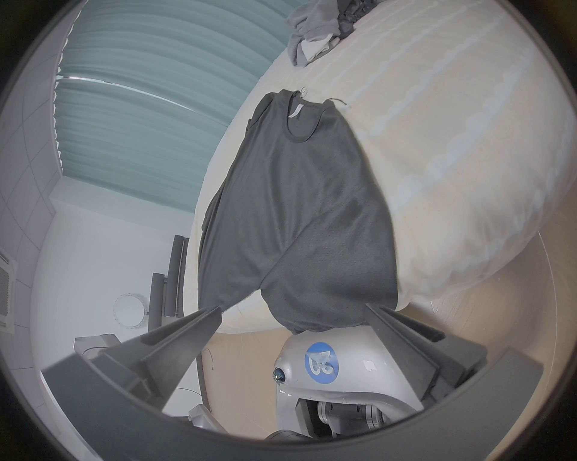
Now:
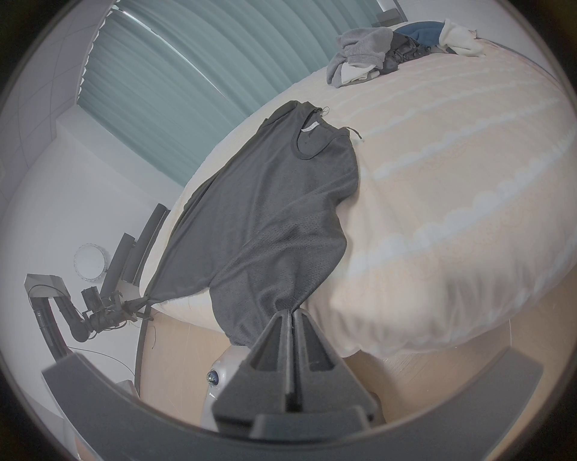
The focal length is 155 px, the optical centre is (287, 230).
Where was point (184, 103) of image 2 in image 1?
[164, 135]
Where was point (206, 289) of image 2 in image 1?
[256, 291]
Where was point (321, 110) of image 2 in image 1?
[299, 92]
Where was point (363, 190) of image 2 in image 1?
[367, 148]
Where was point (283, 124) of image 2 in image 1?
[268, 118]
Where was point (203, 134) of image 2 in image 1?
[193, 157]
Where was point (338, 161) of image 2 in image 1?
[333, 132]
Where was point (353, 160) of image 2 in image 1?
[348, 126]
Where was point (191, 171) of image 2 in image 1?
[195, 195]
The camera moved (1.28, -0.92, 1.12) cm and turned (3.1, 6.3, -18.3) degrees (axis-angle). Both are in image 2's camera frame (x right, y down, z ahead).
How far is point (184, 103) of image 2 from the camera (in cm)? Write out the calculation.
Match in image 1: (164, 135)
Lens distortion: too large to triangulate
Estimated depth ≈ 122.7 cm
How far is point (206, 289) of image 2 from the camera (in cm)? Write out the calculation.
Match in image 1: (256, 291)
Lens distortion: too large to triangulate
Estimated depth ≈ 20.2 cm
